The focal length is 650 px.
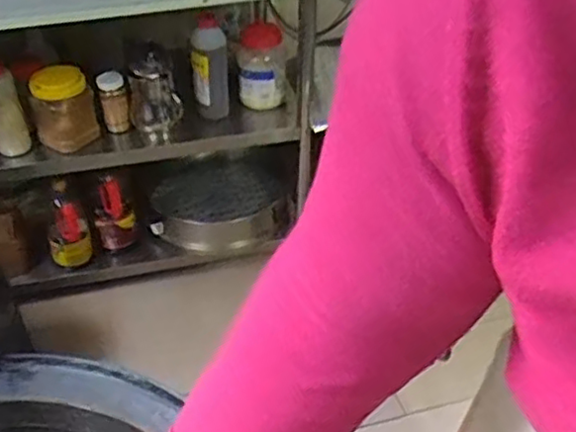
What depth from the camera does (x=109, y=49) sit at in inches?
65.40

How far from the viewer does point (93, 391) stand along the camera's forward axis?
0.635 meters

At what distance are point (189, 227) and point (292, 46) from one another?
1.635 ft

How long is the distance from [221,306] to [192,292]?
0.281ft

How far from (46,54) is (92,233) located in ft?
1.493

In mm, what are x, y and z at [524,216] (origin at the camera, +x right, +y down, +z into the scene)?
(73, 0, 207)

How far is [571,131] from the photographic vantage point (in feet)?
0.632

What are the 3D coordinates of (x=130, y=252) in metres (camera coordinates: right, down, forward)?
(-0.408, 0.095, 1.654)

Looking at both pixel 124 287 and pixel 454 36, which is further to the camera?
pixel 124 287

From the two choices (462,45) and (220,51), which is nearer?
(462,45)

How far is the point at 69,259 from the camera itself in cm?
157.9

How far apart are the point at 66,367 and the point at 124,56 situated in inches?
47.70

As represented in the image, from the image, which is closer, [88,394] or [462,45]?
[462,45]

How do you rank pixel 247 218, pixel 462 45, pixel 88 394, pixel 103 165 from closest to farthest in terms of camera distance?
pixel 462 45
pixel 88 394
pixel 103 165
pixel 247 218

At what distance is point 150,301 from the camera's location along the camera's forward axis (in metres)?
1.584

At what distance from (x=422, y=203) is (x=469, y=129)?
0.042m

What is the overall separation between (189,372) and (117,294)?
296mm

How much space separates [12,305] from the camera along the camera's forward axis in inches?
52.26

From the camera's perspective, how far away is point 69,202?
4.904 ft

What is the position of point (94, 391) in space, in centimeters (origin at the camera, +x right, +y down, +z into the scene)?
(-19.4, 17.6, 63.5)

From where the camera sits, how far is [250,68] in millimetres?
1512

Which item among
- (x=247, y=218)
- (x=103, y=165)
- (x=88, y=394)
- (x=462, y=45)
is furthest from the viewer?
(x=247, y=218)

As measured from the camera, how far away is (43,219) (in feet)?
5.404
